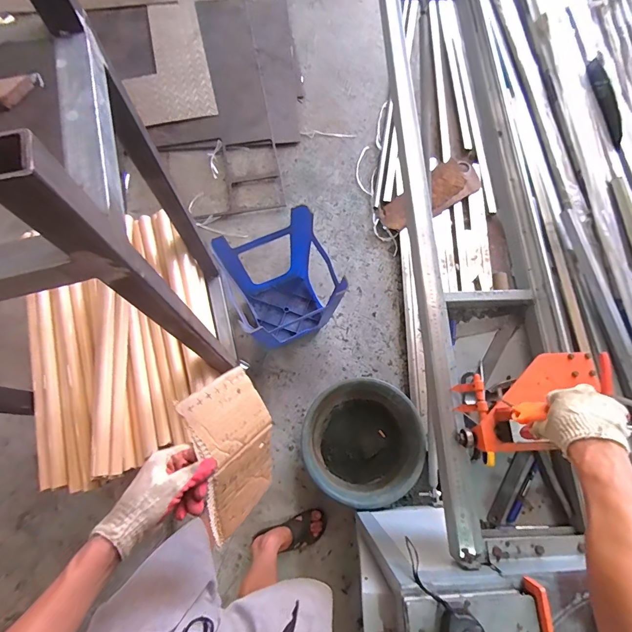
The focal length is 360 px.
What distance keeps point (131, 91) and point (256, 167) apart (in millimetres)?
670

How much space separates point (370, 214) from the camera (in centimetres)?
159.7

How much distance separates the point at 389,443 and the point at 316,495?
0.31 meters

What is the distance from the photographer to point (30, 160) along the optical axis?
0.807 feet

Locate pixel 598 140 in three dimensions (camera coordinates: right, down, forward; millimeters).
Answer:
(1165, -722, 1497)

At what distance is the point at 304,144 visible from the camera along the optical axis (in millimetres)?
1695

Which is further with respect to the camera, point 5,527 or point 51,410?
point 5,527

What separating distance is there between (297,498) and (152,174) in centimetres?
110.5

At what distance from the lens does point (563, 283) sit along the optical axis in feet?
4.62

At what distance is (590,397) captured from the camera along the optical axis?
1.625 feet

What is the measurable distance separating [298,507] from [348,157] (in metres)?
1.48

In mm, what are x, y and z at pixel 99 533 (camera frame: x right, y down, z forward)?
(-249, 250, 419)

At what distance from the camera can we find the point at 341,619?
3.852 ft

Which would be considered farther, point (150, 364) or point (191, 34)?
point (191, 34)

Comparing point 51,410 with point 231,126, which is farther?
point 231,126

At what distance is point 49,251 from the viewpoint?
34.8cm

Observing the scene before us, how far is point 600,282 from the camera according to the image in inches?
53.95

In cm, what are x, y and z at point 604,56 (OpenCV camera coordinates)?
(131.2, -118.1, 165.1)

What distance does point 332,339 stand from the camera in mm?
1438

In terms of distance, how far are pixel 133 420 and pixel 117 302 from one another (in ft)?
0.87

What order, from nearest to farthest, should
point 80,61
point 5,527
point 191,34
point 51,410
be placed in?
point 80,61 < point 51,410 < point 5,527 < point 191,34

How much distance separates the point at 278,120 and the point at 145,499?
1.71 meters

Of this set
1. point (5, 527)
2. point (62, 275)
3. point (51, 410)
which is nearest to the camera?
point (62, 275)
